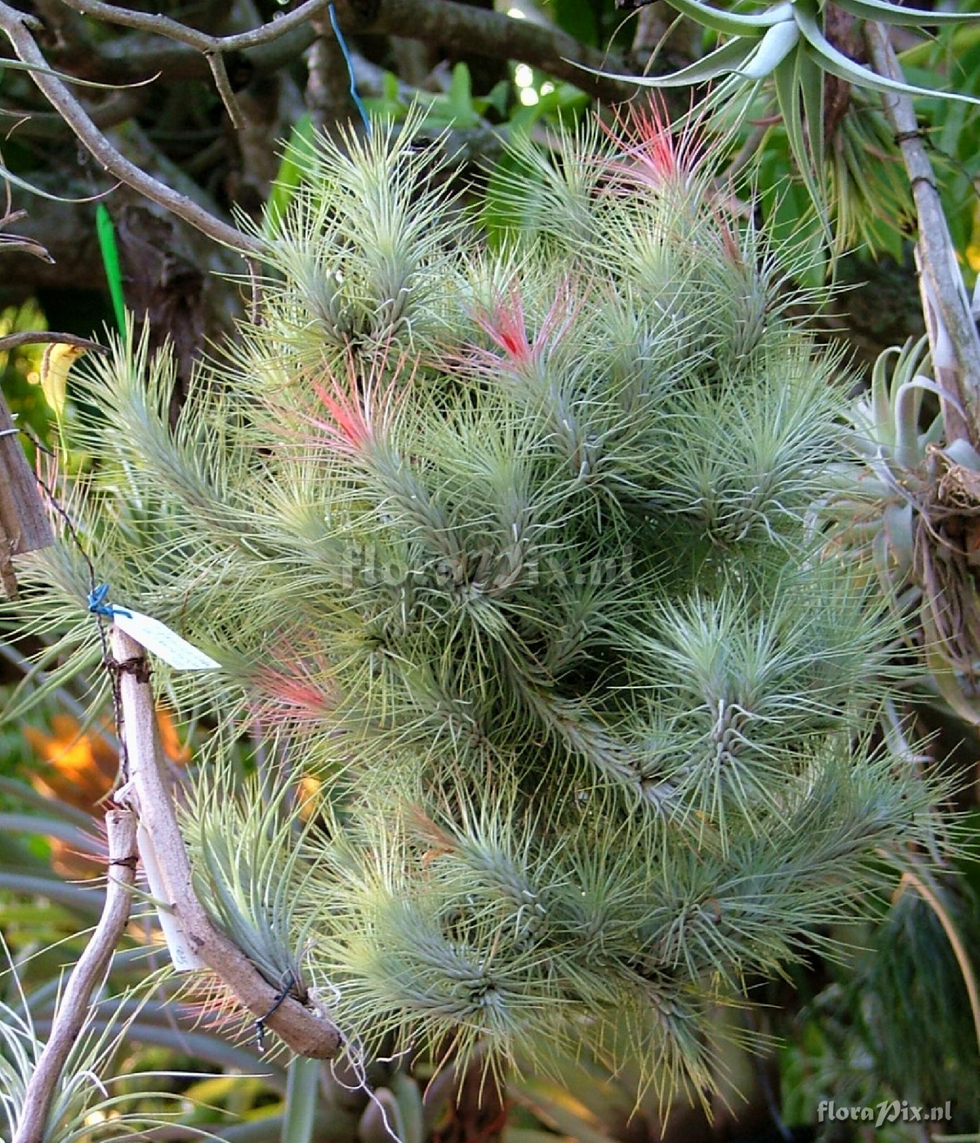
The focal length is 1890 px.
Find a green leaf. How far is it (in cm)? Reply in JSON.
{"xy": [798, 135], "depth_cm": 100.4}
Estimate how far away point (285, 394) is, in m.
0.949
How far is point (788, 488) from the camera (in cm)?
93.0
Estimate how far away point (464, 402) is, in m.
0.937
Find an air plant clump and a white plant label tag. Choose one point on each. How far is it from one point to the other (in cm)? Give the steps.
Air plant clump: pixel (514, 608), depth ≈ 88.5 cm
White plant label tag: pixel (164, 914), depth ≈ 79.2 cm
Offset across the image ≈ 19.5 cm
Depth offset = 88.5 - 79.2 = 9.3 cm
Total distance = √(offset across the image² + depth offset²) = √(19.5² + 9.3²) = 21.6 cm
